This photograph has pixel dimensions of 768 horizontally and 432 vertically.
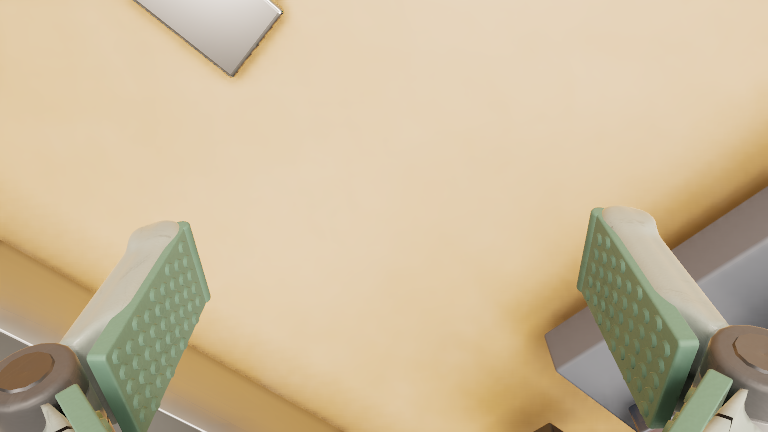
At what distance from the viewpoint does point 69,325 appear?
28.6cm

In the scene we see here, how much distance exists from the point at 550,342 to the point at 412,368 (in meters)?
0.092

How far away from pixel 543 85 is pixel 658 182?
83 mm

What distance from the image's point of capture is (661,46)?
233 millimetres

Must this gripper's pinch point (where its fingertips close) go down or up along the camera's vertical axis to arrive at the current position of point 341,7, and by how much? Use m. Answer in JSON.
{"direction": "up", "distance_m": 0.097}

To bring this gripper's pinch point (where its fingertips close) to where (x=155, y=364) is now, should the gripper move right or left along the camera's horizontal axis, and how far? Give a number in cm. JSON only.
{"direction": "left", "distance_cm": 4.9}

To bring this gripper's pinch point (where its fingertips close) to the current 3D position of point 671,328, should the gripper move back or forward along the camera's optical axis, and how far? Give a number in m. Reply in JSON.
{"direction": "back", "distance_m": 0.042}

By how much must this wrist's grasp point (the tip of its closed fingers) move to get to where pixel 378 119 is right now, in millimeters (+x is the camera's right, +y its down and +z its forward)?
(-4, -55, 117)

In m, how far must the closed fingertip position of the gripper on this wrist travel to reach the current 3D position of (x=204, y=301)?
0.050

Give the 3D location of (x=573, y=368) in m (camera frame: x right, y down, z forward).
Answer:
(0.100, 0.080, 0.282)

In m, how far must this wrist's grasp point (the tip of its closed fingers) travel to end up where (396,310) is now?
0.188

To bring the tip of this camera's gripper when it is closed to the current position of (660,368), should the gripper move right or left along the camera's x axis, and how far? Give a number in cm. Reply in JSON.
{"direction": "right", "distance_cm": 4.8}

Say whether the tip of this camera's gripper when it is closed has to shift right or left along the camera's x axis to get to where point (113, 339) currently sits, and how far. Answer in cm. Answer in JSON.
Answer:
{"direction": "left", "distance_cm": 5.1}

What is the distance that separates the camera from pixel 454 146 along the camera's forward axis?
0.853ft

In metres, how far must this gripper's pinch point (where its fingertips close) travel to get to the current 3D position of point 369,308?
0.187

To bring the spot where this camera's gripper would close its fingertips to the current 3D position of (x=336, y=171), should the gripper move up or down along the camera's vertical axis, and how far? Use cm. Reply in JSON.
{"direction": "up", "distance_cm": 3.1}

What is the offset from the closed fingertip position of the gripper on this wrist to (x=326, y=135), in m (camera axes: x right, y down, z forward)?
(-0.029, -0.048, 0.121)

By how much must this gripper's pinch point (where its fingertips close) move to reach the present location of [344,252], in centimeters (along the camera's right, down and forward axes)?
(-2.3, 1.1, 15.9)

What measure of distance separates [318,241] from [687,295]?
0.698 feet

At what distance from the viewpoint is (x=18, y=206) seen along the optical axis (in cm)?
28.1
